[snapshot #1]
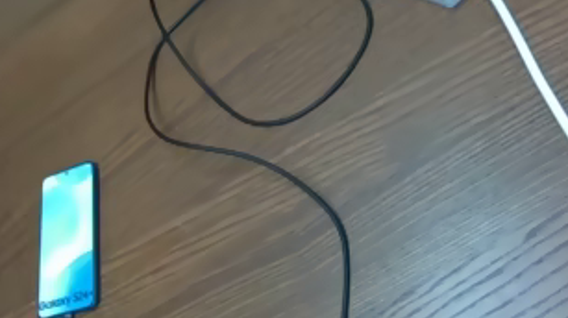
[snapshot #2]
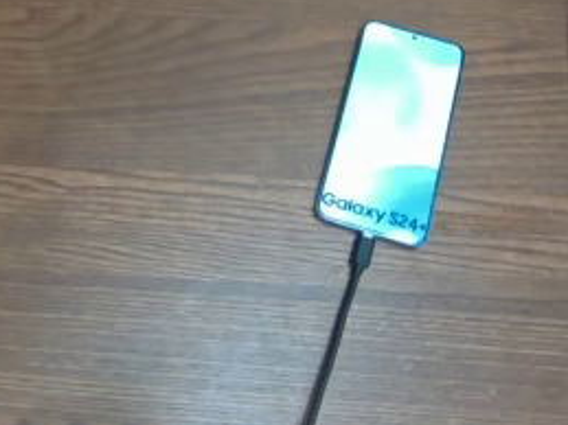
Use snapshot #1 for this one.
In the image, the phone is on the left.
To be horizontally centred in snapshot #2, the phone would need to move left.
